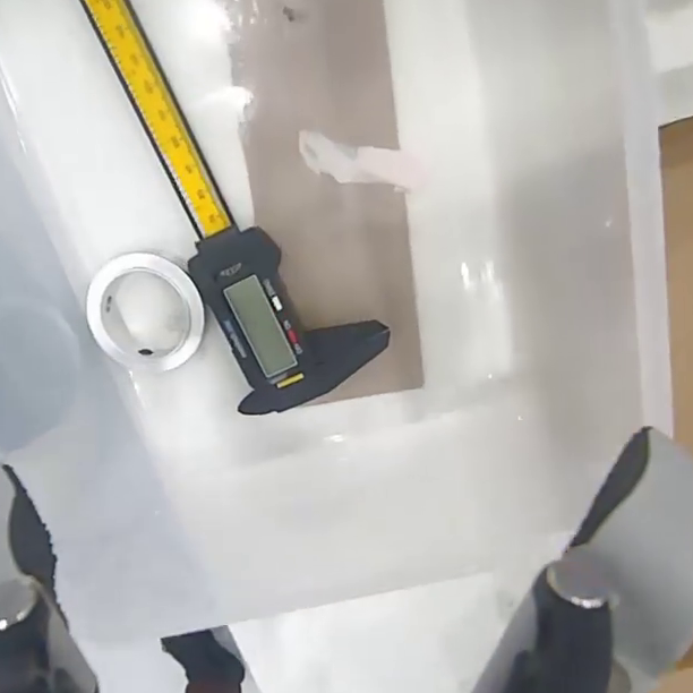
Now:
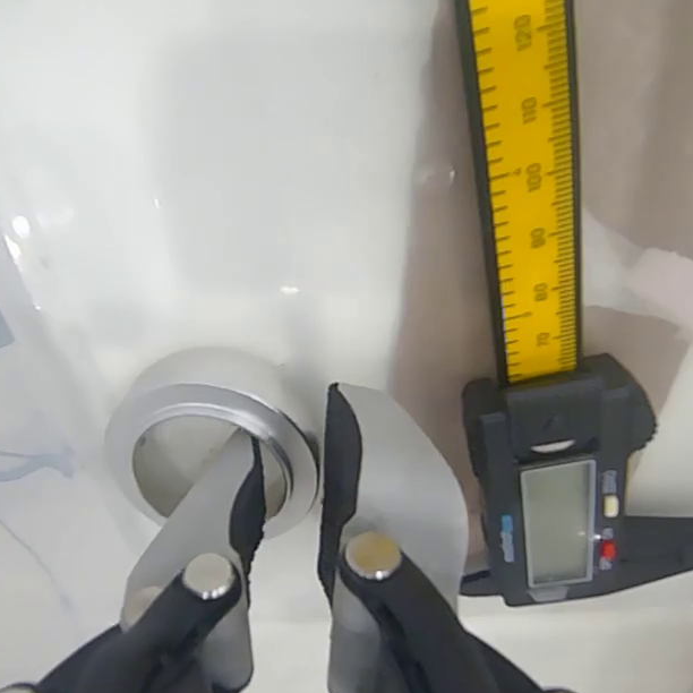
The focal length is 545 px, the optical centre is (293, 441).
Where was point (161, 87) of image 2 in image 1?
[123, 110]
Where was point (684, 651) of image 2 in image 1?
[525, 447]
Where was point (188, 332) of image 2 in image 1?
[147, 233]
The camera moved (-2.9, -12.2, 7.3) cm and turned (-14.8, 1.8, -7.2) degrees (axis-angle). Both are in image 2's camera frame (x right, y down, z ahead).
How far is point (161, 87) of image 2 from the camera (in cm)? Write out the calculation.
Same point in image 1: (123, 110)
Lens distortion: too large to triangulate
Depth ≈ 8.7 cm
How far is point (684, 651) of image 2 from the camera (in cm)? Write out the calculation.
Same point in image 1: (525, 447)
Lens distortion: too large to triangulate
Depth ≈ 18.1 cm
